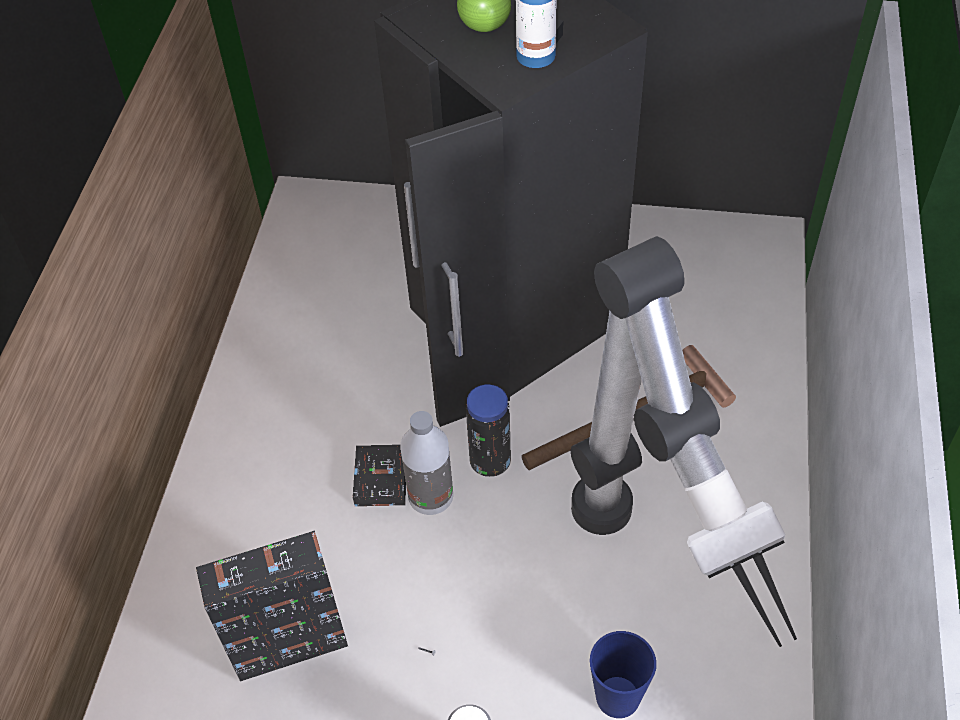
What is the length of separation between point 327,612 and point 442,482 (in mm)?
255

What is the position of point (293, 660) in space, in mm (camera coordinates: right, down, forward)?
(-244, 393, 1567)

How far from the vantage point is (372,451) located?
1745mm

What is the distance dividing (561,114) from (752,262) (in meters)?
0.642

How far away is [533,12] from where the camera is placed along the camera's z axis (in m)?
1.369

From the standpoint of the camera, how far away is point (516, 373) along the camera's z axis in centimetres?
179.6

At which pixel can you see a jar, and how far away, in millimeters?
(488, 430), 1642 millimeters

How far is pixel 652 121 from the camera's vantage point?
192.1 cm

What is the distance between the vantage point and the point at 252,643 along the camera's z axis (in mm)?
1496

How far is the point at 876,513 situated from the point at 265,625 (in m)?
0.753

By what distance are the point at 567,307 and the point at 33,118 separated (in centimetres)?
115.1

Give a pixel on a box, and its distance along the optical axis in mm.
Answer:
(379,476), 1718 mm

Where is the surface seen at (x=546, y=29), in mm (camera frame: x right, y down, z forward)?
(77, -384, 1391)

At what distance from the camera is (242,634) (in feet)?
4.825

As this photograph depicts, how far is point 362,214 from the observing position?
2.079 meters

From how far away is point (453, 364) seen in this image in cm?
169.4

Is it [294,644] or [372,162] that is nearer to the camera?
[294,644]

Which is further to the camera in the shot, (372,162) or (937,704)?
(372,162)

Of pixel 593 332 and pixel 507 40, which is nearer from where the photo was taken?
pixel 507 40
